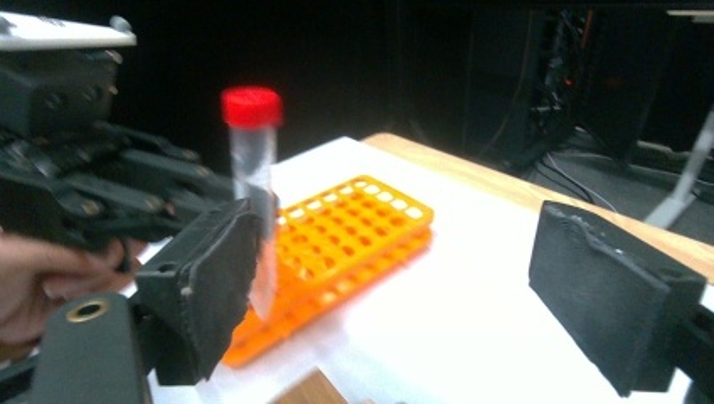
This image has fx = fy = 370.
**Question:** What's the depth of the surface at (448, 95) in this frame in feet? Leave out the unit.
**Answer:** 5.0

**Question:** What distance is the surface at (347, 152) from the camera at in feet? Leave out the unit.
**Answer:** 2.0

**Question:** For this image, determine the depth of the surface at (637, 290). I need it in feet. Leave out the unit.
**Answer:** 0.2

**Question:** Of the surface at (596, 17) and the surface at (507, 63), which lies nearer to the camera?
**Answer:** surface at (507, 63)

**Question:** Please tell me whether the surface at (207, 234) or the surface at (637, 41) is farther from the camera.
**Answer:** surface at (637, 41)

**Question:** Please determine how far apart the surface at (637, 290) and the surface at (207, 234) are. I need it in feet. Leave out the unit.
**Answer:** 0.3

